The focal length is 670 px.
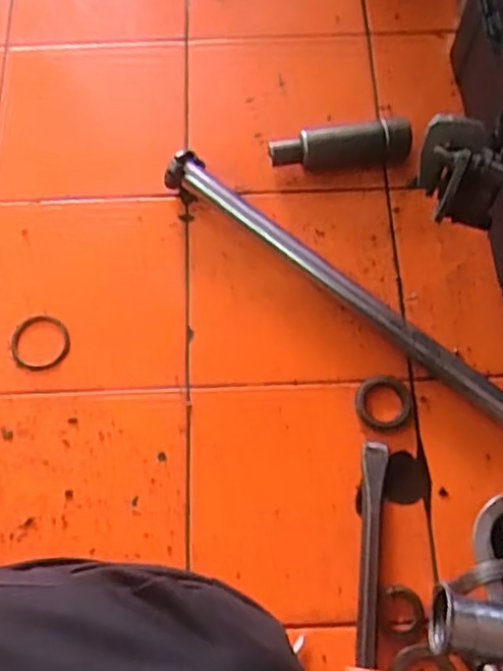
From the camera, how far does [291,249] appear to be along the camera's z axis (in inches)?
24.81

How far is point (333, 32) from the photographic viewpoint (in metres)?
0.747

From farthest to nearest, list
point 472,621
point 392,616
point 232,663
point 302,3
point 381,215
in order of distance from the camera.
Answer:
point 302,3, point 381,215, point 392,616, point 472,621, point 232,663

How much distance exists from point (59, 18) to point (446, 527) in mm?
674

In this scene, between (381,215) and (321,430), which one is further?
(381,215)

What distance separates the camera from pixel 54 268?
0.660 meters

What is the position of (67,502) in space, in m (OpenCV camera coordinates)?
(-0.157, 0.142, 0.572)

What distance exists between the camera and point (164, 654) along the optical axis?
0.262m

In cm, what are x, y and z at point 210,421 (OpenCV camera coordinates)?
(-3.6, 7.5, 59.3)

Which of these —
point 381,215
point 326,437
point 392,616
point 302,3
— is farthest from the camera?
point 302,3

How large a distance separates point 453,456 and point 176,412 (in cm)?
24.5

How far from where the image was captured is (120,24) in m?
0.767

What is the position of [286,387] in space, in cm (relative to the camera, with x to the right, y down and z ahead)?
(3.2, 4.7, 60.6)

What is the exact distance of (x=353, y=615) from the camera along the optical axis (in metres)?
0.535

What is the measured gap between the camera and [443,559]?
54.8cm

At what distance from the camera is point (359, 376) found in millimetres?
607

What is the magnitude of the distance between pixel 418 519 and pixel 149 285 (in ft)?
1.059

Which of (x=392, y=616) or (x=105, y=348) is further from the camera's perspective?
(x=105, y=348)

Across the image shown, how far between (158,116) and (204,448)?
0.371m

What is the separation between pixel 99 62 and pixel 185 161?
0.208m

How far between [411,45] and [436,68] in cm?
4.5

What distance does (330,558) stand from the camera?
0.551 meters
